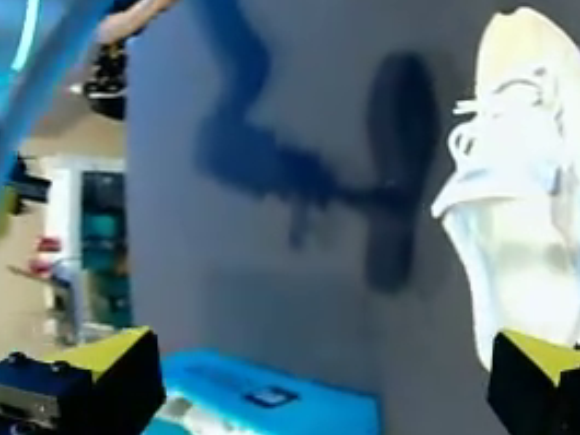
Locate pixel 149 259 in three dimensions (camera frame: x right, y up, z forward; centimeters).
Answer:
(-28.4, -8.8, 90.9)

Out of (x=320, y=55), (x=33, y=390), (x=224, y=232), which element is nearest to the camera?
(x=33, y=390)

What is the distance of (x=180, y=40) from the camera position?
0.814 m

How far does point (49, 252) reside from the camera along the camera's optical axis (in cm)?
164.3

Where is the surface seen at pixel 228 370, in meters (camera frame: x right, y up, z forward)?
(-0.089, -0.220, 0.635)

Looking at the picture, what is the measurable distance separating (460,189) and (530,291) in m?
0.116

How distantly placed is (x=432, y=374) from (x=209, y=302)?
409 mm

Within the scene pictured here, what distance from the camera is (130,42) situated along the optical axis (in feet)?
3.317

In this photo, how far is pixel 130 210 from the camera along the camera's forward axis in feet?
3.229

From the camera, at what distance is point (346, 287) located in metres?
0.526

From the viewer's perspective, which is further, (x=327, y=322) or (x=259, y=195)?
(x=259, y=195)

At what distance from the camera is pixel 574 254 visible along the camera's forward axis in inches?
10.22

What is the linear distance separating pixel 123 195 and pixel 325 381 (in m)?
1.474

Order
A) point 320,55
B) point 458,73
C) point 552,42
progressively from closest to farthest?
point 552,42 < point 458,73 < point 320,55

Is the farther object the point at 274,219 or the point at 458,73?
the point at 274,219

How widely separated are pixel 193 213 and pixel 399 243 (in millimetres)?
412

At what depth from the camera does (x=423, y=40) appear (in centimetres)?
43.5

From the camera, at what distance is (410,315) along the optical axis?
0.461 meters

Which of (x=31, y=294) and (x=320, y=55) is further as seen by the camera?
(x=31, y=294)

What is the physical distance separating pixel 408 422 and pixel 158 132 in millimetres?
681

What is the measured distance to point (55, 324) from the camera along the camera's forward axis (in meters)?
1.719

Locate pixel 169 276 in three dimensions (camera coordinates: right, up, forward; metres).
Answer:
(-0.226, -0.113, 0.847)

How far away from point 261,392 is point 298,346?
81mm
